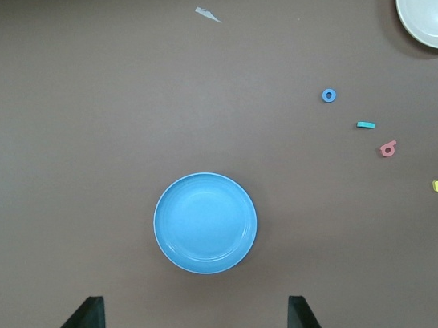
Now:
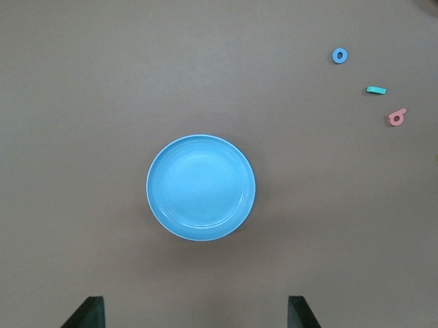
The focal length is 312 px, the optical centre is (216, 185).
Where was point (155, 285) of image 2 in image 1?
[163, 320]
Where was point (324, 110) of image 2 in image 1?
[318, 145]
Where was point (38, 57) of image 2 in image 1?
[56, 109]
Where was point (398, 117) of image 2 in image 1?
[389, 149]
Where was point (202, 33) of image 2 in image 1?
[202, 81]
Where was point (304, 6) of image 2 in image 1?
[293, 54]
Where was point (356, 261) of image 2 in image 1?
[361, 290]
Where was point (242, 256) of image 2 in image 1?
[248, 288]
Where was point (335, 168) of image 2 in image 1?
[333, 199]
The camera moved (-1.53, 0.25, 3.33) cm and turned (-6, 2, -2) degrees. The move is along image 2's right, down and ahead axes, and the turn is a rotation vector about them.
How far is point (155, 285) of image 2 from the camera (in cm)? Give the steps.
Match in image 1: (163, 320)
Lens distortion: small
Without the rotation = (163, 320) rotated by (6, -2, 2) degrees = (150, 281)
Disparity in x = 150 - 155 = -5 px, too small to triangulate
Depth ≈ 62.6 cm
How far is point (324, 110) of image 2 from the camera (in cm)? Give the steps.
Match in image 1: (318, 145)
Lens distortion: small
Without the rotation = (318, 145) rotated by (6, -2, 2) degrees = (310, 115)
Disparity in x = 310 - 324 = -14 px
Pixels from centre = 310 - 216 = 94 px
Depth = (focal length × move right - pixels from centre × move ahead) / disparity = (312 × (-1.53) - 94 × 3.33) / (-14) = (-477.36 - 313.02) / (-14) = -790.38 / (-14) = 56.5 cm
